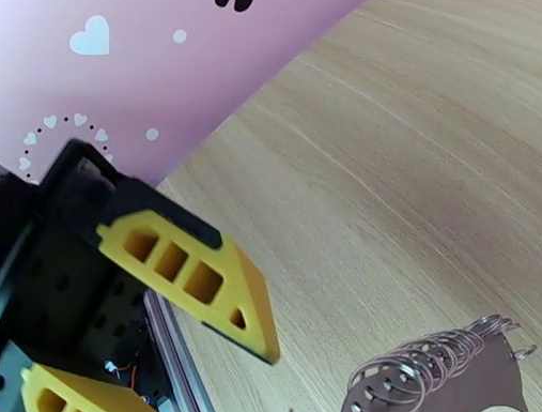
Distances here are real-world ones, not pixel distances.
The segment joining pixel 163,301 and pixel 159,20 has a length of 17.1 inches.
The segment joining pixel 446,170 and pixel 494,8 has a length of 11.8 inches.
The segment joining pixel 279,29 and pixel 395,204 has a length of 17.4 inches.
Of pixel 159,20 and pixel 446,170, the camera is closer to pixel 446,170.
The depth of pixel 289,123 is 24.5 inches.
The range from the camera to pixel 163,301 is 22.6 inches.
